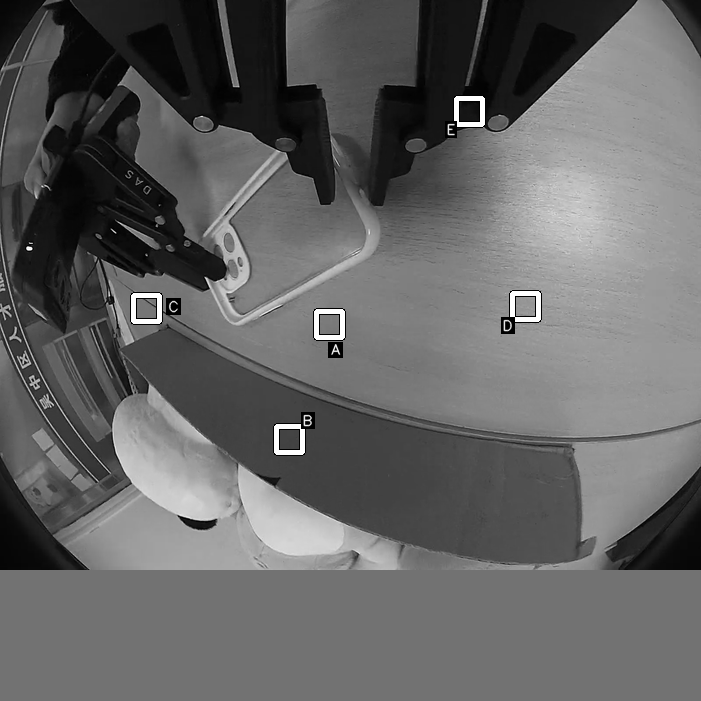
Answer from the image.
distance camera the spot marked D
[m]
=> 0.110 metres
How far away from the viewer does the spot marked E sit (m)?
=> 0.064 metres
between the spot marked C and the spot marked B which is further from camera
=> the spot marked C
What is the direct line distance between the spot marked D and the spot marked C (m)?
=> 0.463 metres
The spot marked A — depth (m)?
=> 0.164 metres
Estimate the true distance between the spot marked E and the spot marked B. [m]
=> 0.198 metres
